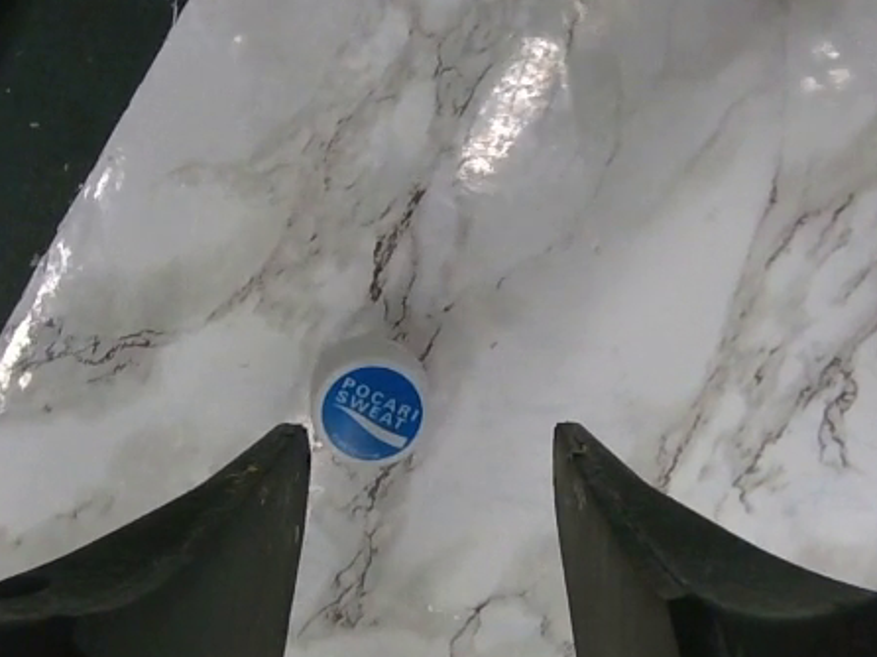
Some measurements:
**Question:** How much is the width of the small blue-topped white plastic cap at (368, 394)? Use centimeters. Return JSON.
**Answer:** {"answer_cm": 2.7}

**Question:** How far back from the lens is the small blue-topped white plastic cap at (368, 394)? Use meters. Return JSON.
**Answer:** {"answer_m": 0.186}

